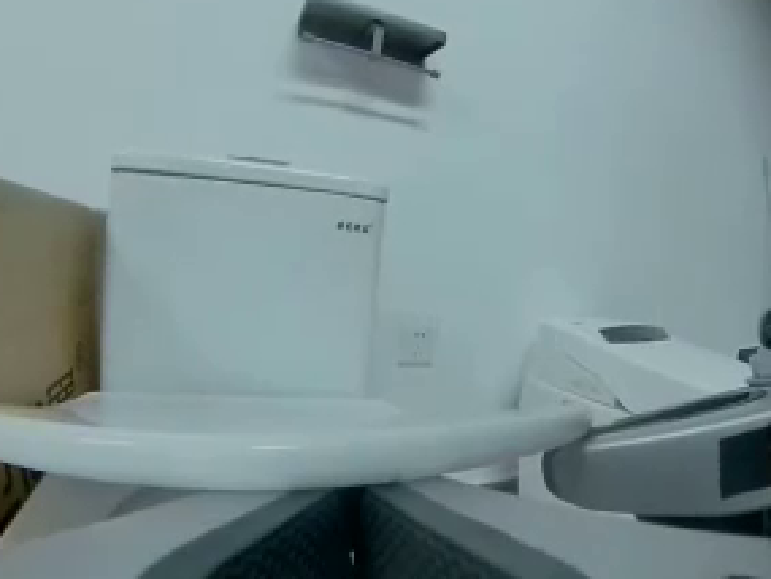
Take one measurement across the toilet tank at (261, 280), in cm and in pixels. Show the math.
True size ~ 33.9 cm
Opposite edges: (105, 272), (378, 286)
Apparent size = sqrt((378 - 105)**2 + (286 - 272)**2) = 273 px
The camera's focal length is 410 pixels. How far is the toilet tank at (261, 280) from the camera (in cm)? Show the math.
Distance from the camera = focal length * true size / apparent size = 410 * 33.9 / 273 = 50.9 cm
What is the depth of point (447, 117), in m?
0.844
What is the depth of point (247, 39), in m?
0.714
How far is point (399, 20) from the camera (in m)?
0.707
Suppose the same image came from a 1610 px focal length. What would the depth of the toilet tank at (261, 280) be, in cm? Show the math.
Distance from the camera = focal length * true size / apparent size = 1610 * 33.9 / 273 = 199.9 cm
